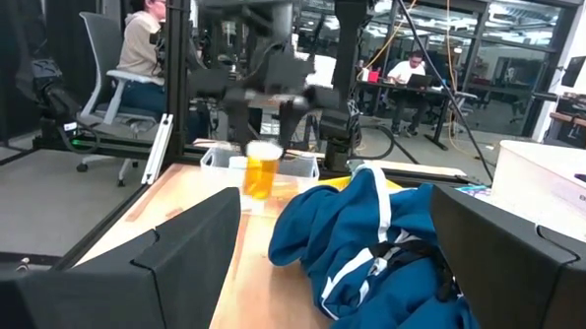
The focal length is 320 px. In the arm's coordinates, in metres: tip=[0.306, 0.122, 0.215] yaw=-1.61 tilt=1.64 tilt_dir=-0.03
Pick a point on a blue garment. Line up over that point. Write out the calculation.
Blue garment: pixel (372, 294)
Going straight down, the gripper lands: below the picture
Gap right in the picture ≈ 0.058 m
Gap up in the picture ≈ 0.141 m
Picture right, in the arm's axes = (cos(yaw), sin(yaw)) = (cos(-1.61), sin(-1.61)) = (-0.039, -0.999)
Picture up, in the arm's axes = (-sin(yaw), cos(yaw)) = (0.999, -0.039)
Move = gap right × picture right + gap up × picture up = 0.058 × (-0.039, -0.999) + 0.141 × (0.999, -0.039) = (0.139, -0.063) m
Target = tip + move = (0.306, 0.122) + (0.139, -0.063) = (0.445, 0.059) m
Length of the move = √(0.139² + (-0.063)²) = 0.153 m
Lined up before moving (within 0.02 m)? 0.153 ≥ 0.02, so no
